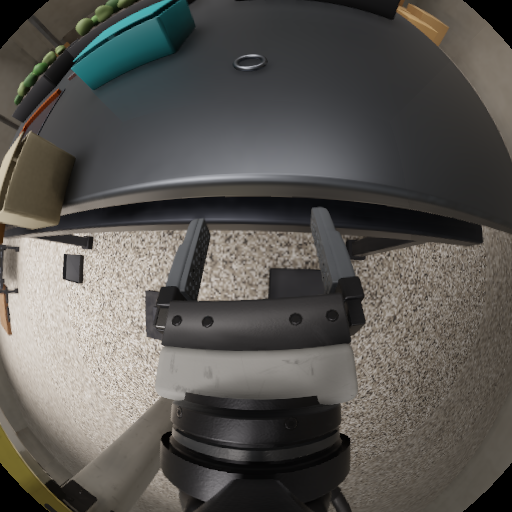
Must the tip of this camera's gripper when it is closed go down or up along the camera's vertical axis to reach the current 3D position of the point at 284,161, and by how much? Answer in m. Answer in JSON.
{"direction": "up", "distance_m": 0.050}

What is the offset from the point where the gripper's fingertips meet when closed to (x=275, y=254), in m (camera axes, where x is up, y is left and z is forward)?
(-0.015, -0.096, 0.855)

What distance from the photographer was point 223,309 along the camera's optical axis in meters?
0.07

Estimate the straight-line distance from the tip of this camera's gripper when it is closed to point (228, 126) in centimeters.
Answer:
9.6

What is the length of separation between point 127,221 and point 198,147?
0.23 metres

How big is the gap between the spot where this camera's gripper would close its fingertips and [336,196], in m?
0.08

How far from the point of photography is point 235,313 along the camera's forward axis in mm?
69

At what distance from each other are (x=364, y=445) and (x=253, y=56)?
6.243 feet

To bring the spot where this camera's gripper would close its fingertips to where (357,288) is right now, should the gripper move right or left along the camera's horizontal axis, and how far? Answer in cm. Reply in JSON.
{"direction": "right", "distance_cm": 4.2}

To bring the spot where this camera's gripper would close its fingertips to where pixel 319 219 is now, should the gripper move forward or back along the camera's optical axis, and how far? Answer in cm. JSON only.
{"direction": "back", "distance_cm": 1.8}

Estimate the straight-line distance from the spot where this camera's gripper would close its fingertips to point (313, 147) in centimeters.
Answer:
7.9

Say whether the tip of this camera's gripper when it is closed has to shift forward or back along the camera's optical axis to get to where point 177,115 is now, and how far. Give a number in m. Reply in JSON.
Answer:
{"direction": "forward", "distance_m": 0.027}

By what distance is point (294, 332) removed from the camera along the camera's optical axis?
0.06 metres

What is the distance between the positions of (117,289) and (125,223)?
106.1cm

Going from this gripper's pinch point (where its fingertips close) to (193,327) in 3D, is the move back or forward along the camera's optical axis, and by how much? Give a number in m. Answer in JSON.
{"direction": "back", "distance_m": 0.061}

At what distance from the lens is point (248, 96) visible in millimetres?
149

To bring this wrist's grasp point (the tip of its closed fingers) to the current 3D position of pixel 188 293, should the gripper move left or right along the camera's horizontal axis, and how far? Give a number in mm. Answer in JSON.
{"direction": "left", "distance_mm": 36}

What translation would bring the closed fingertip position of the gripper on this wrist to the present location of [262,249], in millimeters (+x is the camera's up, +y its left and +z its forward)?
(10, -31, 864)

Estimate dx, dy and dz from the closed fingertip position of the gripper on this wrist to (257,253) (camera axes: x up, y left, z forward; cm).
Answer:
(-1.0, -0.6, 86.5)

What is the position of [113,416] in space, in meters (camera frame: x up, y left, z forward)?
(-1.412, 1.254, 1.004)
